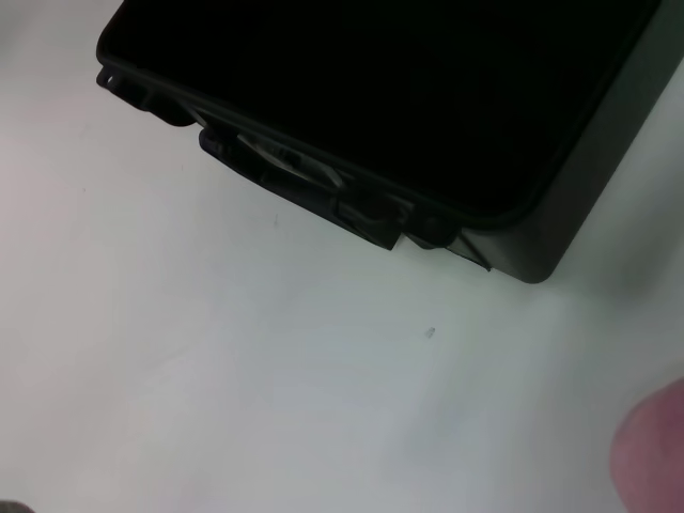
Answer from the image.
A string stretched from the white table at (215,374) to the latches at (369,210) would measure 15.1cm.
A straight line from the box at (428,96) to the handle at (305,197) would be 8.4cm long.
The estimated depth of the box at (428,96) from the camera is 35.0cm.
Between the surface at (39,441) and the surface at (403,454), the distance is 23.0cm.
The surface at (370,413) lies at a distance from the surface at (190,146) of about 21.4cm.
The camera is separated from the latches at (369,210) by 26.7cm.
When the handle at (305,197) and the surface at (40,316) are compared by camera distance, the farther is the surface at (40,316).
